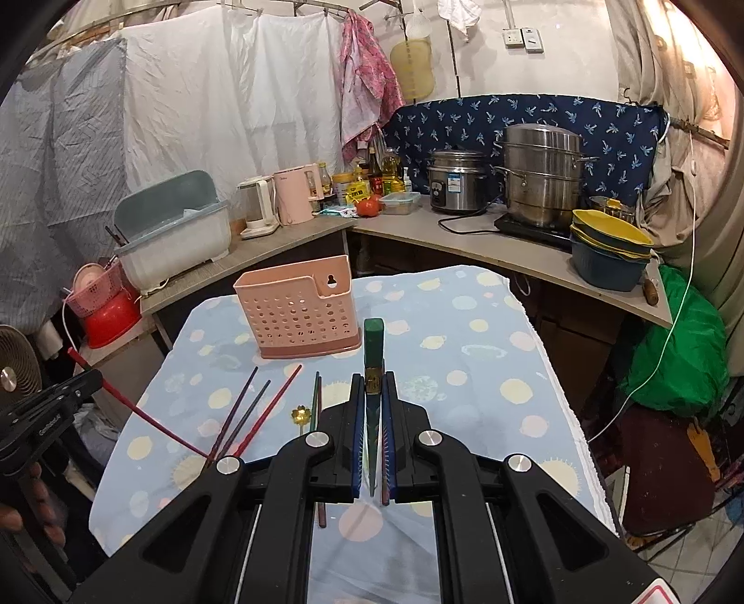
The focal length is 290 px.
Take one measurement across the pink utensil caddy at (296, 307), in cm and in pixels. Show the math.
Actual span ≈ 16.0 cm
Edges: (289, 264), (305, 356)
Apparent span = √((305 − 289)² + (356 − 264)²) = 93 px
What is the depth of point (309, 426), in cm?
36.4
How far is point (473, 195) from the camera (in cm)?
102.0
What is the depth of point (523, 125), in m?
0.641
